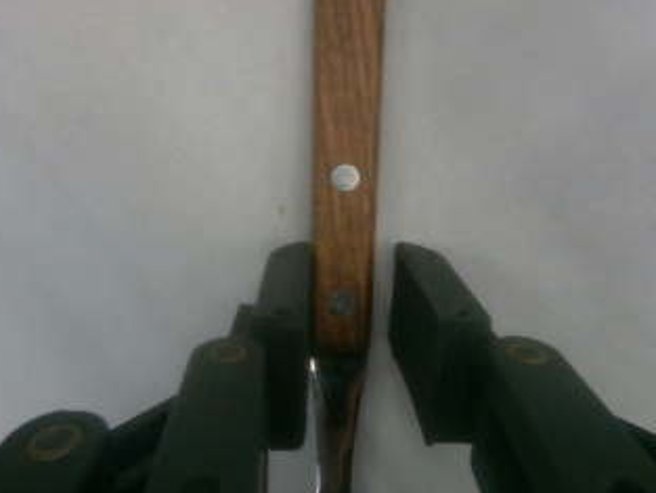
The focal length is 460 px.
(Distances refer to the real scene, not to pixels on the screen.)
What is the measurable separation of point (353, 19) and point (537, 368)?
79 mm

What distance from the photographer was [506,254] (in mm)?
114

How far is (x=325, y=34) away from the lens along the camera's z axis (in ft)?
0.328

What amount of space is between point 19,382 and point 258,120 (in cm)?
9.0

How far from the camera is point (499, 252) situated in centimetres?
11.4

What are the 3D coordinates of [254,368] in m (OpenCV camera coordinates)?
(-0.010, 0.017, 0.063)

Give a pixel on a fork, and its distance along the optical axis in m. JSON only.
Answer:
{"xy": [348, 154], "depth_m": 0.100}

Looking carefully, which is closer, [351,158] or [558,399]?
[558,399]

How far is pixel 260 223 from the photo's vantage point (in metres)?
0.112

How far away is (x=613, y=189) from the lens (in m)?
0.114

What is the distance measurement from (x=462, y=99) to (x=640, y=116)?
0.143 feet

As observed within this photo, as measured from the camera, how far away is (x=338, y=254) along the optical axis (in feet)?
0.326

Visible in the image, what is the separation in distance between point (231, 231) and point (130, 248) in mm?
26

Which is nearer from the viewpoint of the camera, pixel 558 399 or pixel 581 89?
pixel 558 399

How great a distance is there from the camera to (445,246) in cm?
11.3

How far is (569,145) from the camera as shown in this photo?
0.371 ft

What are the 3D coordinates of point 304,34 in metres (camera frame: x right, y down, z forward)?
(-0.006, -0.052, 0.111)
